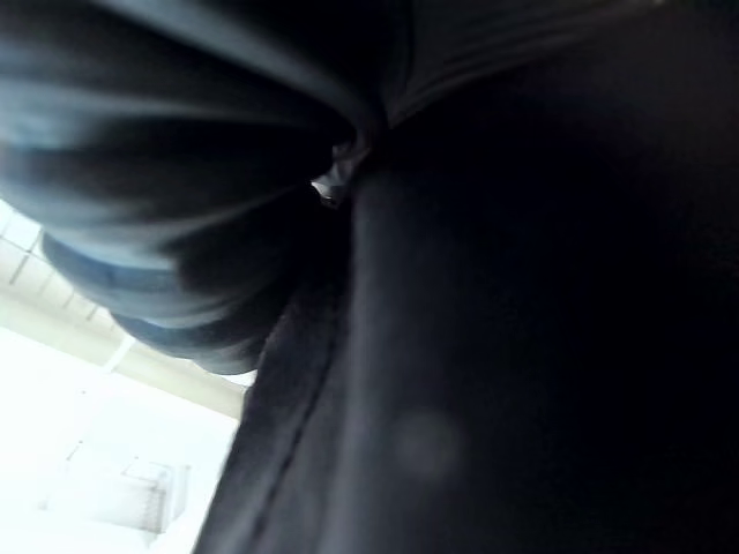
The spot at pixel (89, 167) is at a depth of 6cm.
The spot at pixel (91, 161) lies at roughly 7cm from the camera.
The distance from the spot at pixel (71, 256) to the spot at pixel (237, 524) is 7cm.
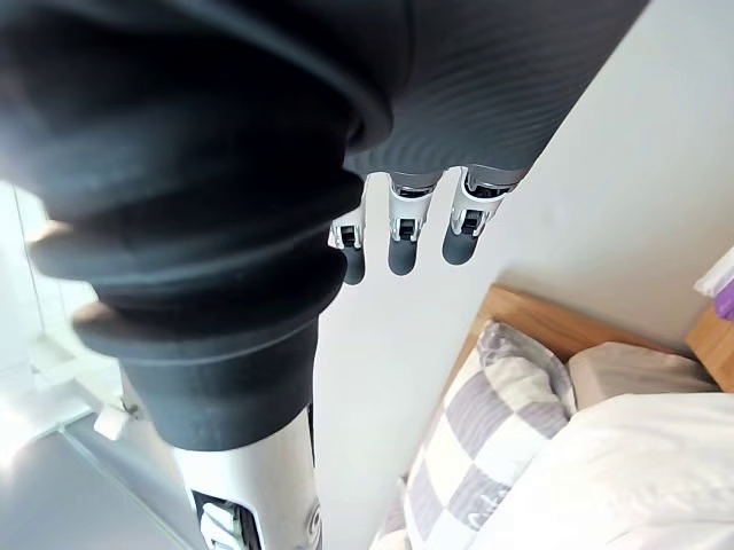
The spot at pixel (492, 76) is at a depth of 6cm.
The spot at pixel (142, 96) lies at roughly 4cm from the camera.
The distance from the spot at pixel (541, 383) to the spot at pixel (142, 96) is 66cm.
